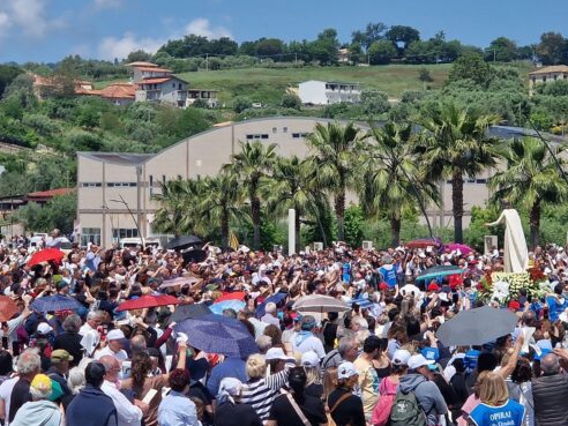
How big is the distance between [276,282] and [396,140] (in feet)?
84.8

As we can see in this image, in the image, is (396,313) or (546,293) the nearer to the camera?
(396,313)

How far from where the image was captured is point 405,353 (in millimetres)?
11113

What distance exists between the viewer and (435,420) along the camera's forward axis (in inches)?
426

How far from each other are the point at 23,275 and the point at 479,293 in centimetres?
875

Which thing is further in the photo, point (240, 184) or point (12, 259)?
point (240, 184)

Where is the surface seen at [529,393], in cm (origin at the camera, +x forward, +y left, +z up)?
(1161, -219, -161)

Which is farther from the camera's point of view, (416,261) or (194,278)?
(416,261)

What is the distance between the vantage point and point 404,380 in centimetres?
1081

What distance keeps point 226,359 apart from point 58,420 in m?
2.75

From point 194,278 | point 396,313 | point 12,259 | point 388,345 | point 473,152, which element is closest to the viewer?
point 388,345

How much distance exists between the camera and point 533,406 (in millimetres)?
11186

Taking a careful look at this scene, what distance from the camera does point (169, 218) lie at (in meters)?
74.0

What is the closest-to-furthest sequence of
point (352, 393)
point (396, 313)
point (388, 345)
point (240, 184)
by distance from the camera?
point (352, 393), point (388, 345), point (396, 313), point (240, 184)

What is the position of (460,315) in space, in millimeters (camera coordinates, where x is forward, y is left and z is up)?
(13861, -1875, -1095)

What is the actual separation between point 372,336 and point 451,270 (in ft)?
49.0

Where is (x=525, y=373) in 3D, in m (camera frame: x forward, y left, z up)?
(11.44, -2.13, -1.41)

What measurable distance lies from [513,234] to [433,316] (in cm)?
971

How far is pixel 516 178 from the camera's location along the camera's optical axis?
154 ft

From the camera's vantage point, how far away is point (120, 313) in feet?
61.1

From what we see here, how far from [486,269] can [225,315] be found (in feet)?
57.1

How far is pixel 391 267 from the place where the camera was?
3251cm

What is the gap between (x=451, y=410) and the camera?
12.0m
